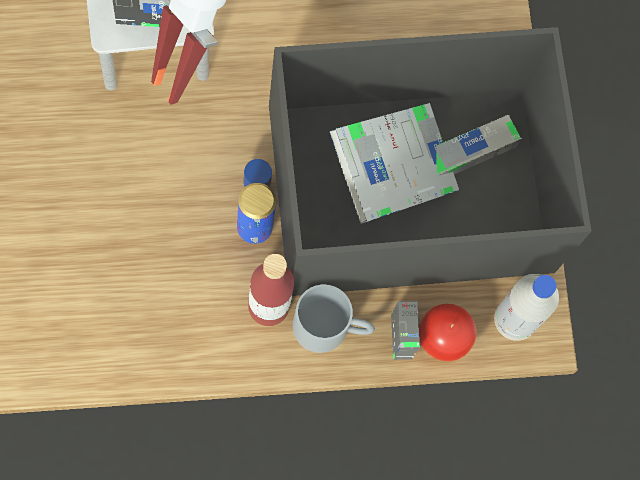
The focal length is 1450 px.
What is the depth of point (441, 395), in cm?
291.5
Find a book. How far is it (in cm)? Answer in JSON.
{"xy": [392, 162], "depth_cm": 210.2}
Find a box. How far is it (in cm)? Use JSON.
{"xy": [405, 330], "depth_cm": 204.0}
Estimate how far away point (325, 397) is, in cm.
289.7
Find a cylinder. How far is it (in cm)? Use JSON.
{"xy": [257, 172], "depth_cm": 213.1}
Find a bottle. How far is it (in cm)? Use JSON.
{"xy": [270, 291], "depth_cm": 195.9}
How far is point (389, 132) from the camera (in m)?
2.11
